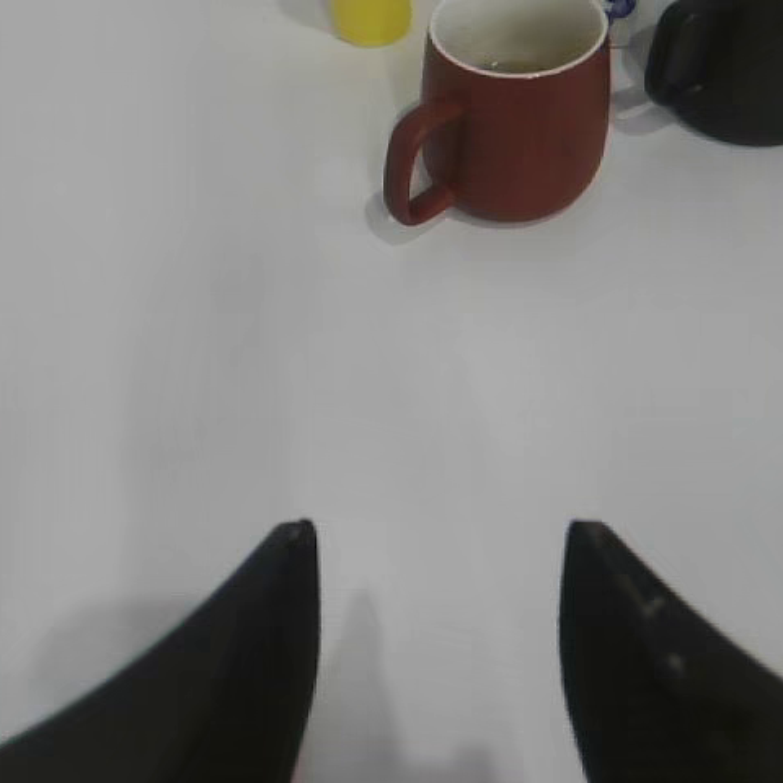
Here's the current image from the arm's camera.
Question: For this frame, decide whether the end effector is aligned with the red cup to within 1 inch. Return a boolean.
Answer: False

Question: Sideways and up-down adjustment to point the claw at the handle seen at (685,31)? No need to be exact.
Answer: Translate 5 inches to the right and 3 inches up.

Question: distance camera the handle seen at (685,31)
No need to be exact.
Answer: The depth is 15 inches.

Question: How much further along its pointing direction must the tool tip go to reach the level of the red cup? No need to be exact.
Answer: 10 inches from the fingertips.

